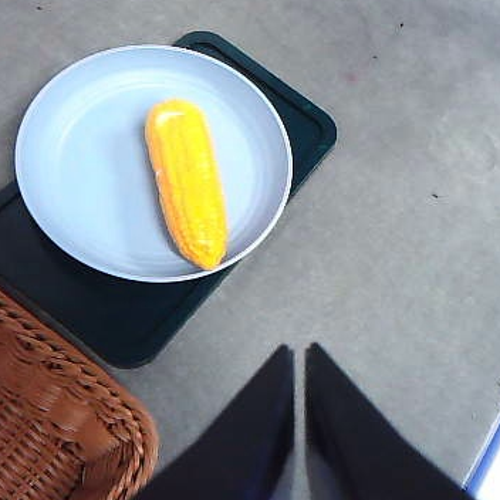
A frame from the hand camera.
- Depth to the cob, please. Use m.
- ~0.468 metres
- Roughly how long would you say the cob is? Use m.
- ~0.138 metres
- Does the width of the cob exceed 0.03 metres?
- yes
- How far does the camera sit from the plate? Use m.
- ~0.498 metres
